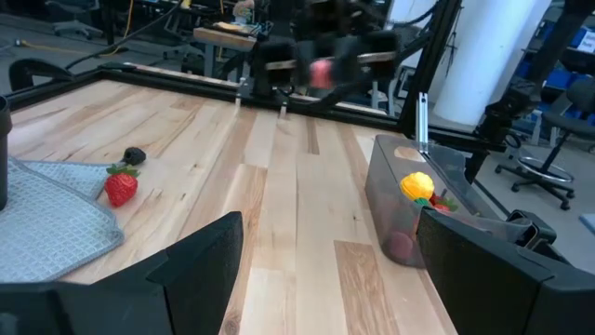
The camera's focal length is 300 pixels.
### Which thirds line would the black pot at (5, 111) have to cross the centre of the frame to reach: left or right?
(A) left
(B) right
B

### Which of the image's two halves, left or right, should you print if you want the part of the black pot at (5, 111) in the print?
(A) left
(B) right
A

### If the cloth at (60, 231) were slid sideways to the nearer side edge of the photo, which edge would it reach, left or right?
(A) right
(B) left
B

